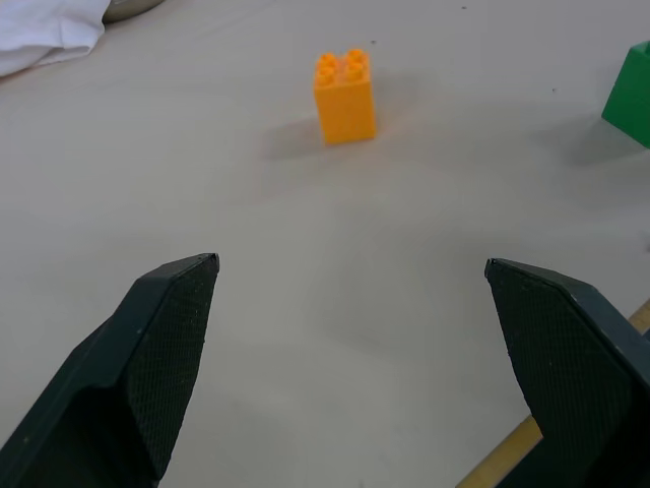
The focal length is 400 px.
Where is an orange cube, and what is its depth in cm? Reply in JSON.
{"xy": [345, 96], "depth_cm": 22.4}
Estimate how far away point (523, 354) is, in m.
0.083
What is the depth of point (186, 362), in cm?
7.8
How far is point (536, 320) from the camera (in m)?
0.079
